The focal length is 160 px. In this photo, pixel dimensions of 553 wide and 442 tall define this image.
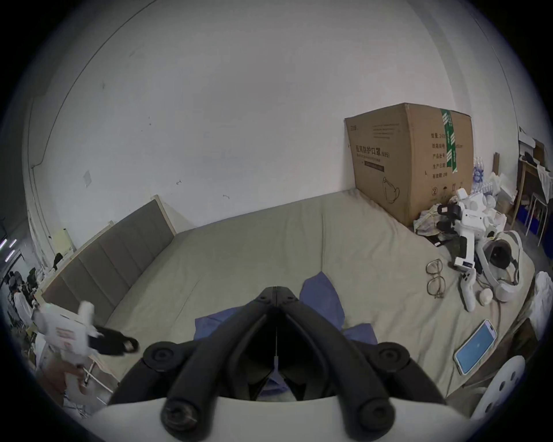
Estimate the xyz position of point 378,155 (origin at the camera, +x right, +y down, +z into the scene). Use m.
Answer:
(0.499, -0.320, 0.658)

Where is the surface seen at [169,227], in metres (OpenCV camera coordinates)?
(-0.904, 0.054, 1.191)

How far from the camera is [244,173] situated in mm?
1060

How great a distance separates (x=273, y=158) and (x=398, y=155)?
2.405ft

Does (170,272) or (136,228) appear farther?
(136,228)

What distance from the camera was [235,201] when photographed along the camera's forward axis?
3.777 ft

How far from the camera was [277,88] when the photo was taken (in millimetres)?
801

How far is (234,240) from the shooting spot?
84.5cm

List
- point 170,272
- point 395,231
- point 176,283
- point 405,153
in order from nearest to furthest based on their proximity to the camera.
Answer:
point 405,153 → point 395,231 → point 176,283 → point 170,272

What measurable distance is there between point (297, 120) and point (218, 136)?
52.8 centimetres

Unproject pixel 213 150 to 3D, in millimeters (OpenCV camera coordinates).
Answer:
(-426, -475, 987)

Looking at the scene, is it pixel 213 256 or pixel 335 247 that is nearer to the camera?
pixel 335 247

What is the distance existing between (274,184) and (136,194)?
1257 mm

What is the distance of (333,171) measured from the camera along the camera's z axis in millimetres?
1041

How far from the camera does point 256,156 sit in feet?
3.308

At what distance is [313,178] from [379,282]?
825mm

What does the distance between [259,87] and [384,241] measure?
1.080 metres

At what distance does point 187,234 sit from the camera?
1148 mm

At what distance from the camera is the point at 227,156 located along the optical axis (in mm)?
1008

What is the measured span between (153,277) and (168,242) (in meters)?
0.481

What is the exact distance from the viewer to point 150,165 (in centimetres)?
101.2

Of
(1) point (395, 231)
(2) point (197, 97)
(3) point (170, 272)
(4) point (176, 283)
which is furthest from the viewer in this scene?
(2) point (197, 97)

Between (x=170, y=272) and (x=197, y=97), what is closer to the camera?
(x=170, y=272)
